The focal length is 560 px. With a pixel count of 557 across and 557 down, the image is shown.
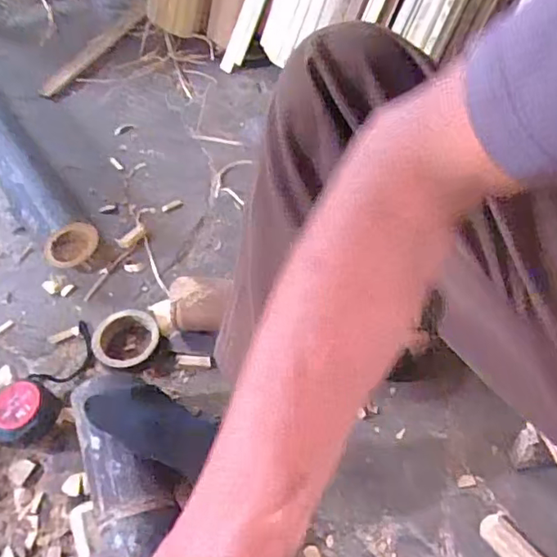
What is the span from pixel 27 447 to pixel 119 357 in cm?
14.2

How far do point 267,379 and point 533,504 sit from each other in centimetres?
48.2

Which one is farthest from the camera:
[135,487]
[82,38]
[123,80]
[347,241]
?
[82,38]

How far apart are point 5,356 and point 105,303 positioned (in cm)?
14.4

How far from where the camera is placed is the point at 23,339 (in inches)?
29.35

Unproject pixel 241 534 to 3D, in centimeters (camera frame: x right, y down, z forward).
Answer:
(-1.4, 9.5, 21.2)

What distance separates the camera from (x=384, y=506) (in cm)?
60.2

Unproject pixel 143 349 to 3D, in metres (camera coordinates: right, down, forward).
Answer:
(-0.172, 0.091, 0.721)

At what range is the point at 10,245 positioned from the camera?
83.5cm

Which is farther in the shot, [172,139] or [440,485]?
[172,139]

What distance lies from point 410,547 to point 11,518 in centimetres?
42.1

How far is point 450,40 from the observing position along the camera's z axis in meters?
0.893

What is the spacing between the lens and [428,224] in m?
0.264

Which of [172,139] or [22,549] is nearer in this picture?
[22,549]

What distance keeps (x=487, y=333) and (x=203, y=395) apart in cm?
37.5

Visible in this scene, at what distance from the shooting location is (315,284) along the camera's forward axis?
241 mm

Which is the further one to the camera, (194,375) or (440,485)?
(194,375)

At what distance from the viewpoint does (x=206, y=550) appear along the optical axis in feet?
0.701

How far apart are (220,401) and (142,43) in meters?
0.806

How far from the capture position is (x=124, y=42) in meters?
1.154

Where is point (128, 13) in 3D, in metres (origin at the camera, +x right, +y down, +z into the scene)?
(-0.344, -0.605, 1.269)

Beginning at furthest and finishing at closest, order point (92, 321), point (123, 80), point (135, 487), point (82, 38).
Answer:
point (82, 38) → point (123, 80) → point (92, 321) → point (135, 487)

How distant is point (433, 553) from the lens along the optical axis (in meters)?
0.574
